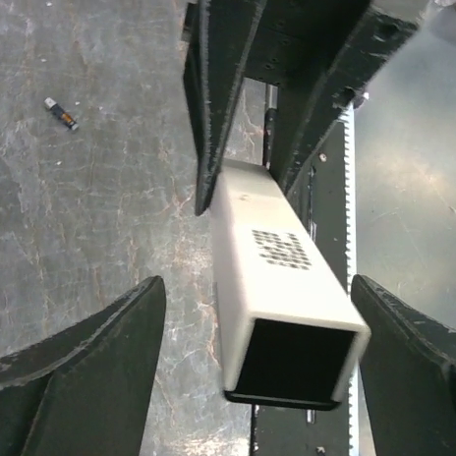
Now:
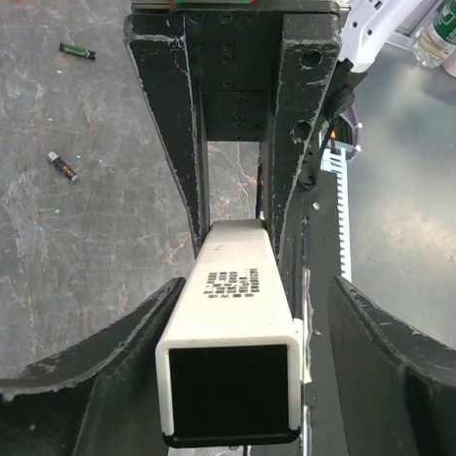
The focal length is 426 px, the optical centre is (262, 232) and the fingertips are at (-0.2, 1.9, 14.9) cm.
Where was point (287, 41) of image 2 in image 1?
[373, 8]
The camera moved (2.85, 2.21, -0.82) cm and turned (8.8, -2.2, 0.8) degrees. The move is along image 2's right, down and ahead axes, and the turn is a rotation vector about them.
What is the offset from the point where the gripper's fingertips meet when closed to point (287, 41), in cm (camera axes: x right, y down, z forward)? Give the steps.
Match in image 1: (373, 8)
Lens distortion: small
Corrected for the turn = (373, 8) rotated by (-8.8, 2.2, -0.8) degrees = (380, 83)
Shift in x = 380 - 287 = 93 px
Pixels from centre = 380 - 262 = 118 px
Depth = (focal length * move right - pixels from centre * move ahead) / shift = (426 * 2.85 - 118 * (-0.82)) / 93 = (1214.1 - (-96.76)) / 93 = 1310.86 / 93 = 14.1 cm
Right of the camera = (x - centre x) * depth / focal length = (287 - 262) * 14.1 / 426 = 0.8 cm
Down from the camera = (y - centre y) * depth / focal length = (41 - 232) * 14.1 / 426 = -6.3 cm
Offset = (right, down, depth) - fingertips = (0.8, -6.3, 14.1) - (-0.2, 1.9, 14.9) = (1.0, -8.2, -0.8) cm
Between the fingers? no
